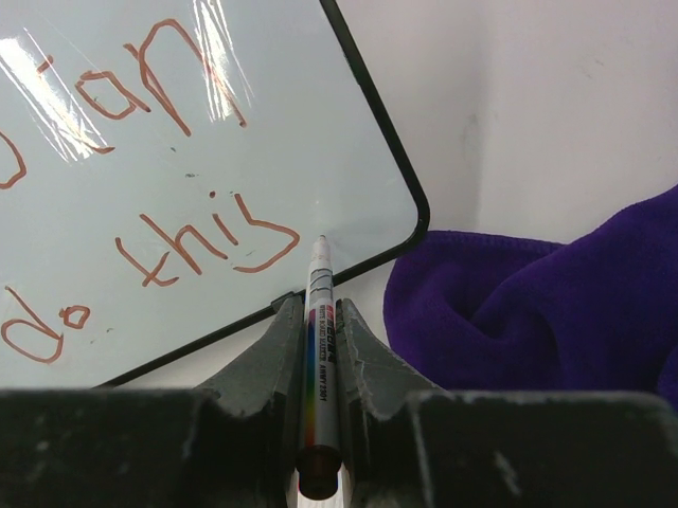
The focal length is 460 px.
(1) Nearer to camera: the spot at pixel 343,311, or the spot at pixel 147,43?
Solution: spot at pixel 343,311
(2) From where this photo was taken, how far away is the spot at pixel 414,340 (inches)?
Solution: 8.3
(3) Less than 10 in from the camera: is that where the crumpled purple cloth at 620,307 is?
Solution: yes
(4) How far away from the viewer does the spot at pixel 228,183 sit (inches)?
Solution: 8.3
